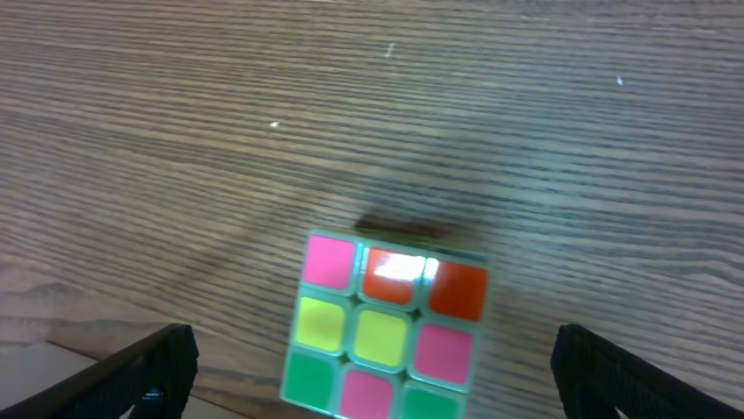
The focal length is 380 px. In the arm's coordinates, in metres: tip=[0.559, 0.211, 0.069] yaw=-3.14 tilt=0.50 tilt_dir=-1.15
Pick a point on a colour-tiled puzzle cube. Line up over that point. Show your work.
Colour-tiled puzzle cube: at (391, 303)
Where the gripper would land: (379, 329)
Error right in the picture ~ 0.003 m
Error up in the picture ~ 0.007 m
Picture right, in the arm's axes = (cos(yaw), sin(yaw)) = (cos(-3.14), sin(-3.14)) = (-1.000, -0.002)
Picture up, in the arm's axes = (-sin(yaw), cos(yaw)) = (0.002, -1.000)
Move = error right * picture right + error up * picture up = 0.003 * (-1.000, -0.002) + 0.007 * (0.002, -1.000) = (-0.003, -0.007) m
New position = tip + move = (0.559, 0.211) + (-0.003, -0.007) = (0.556, 0.204) m
Length of the move = sqrt((-0.003)**2 + (-0.007)**2) = 0.008 m
Already lined up (within 0.02 m)? 0.008 < 0.02, so yes
